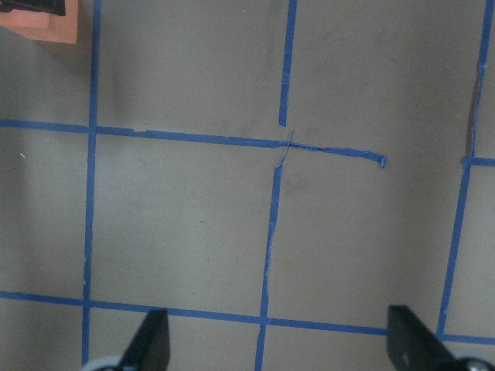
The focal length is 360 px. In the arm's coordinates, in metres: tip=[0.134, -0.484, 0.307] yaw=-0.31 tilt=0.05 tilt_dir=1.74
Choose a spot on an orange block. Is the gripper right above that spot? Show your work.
Orange block: pixel (35, 26)
Where the gripper would land: (266, 217)
Error right in the picture ≈ -0.252 m
Error up in the picture ≈ 0.227 m
Picture right, in the arm's axes = (cos(yaw), sin(yaw)) = (cos(-0.31), sin(-0.31)) = (0.952, -0.305)
Picture up, in the arm's axes = (-sin(yaw), cos(yaw)) = (0.305, 0.952)
Move = error right · picture right + error up · picture up = -0.252 · (0.952, -0.305) + 0.227 · (0.305, 0.952) = (-0.171, 0.293) m
New position = tip + move = (0.134, -0.484) + (-0.171, 0.293) = (-0.037, -0.191) m
Length of the move = √((-0.171)² + 0.293²) = 0.339 m
Lined up (within 0.02 m)? 0.339 ≥ 0.02, so no
